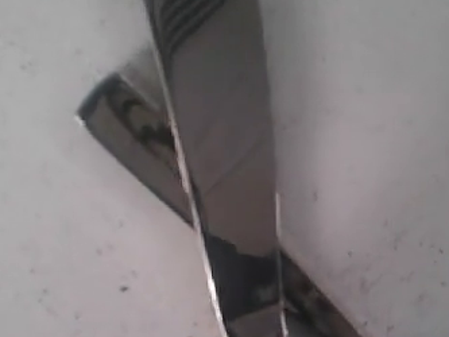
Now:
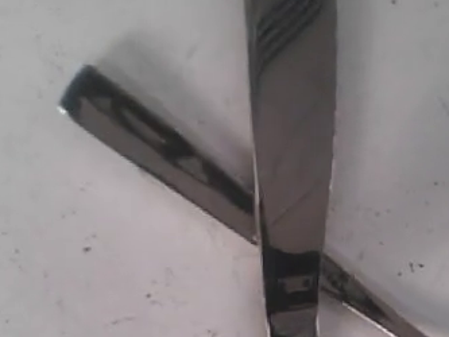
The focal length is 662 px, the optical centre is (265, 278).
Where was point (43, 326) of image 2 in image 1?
out of view
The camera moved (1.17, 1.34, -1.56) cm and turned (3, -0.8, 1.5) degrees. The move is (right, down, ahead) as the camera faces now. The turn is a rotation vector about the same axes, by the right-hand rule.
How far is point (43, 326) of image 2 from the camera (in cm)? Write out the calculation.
In image 1: out of view, so can't triangulate
Depth by eye ≈ 12.7 cm
